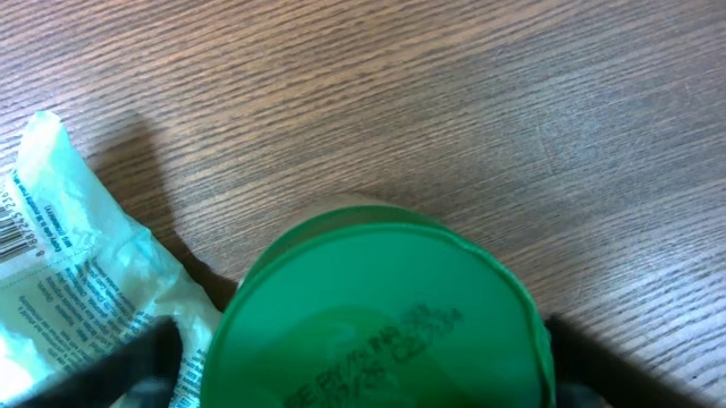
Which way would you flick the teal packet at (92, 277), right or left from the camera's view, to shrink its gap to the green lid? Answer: Right.
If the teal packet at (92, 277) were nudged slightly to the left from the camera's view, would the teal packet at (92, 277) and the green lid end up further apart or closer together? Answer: Further apart.
